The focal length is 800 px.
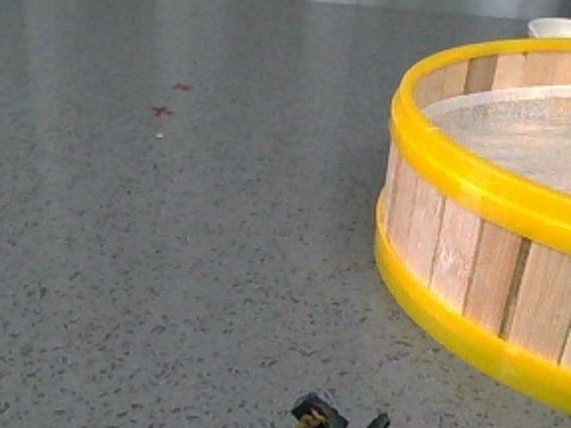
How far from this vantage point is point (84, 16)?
27.27 inches

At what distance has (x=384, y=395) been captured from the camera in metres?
0.248

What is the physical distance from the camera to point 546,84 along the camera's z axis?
403mm

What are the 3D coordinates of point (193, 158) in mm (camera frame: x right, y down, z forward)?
(-47, -28, 415)

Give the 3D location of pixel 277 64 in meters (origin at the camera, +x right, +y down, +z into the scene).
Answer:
(-0.006, -0.106, 0.587)

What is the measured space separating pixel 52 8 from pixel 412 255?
52.8 centimetres

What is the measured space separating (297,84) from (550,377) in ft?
1.105

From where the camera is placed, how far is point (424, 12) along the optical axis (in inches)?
30.23

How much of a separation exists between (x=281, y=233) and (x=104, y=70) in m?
0.259

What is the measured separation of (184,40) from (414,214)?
399 mm

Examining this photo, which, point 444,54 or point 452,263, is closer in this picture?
point 452,263

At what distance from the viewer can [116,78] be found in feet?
1.752

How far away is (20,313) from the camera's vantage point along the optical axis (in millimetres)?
276

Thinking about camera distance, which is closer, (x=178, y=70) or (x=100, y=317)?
(x=100, y=317)

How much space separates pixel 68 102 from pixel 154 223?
0.172 metres

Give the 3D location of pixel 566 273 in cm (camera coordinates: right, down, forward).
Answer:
(8.1, 1.8, 23.1)

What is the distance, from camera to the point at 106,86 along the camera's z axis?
0.515 m

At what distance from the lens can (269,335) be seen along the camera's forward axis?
274 millimetres

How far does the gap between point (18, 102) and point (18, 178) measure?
0.114 meters

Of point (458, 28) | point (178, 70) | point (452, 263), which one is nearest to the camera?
point (452, 263)

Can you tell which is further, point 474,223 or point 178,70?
point 178,70

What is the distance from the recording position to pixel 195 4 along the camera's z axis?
0.752 m

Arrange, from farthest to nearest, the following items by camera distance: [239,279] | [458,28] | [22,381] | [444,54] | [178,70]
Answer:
[458,28] → [178,70] → [444,54] → [239,279] → [22,381]
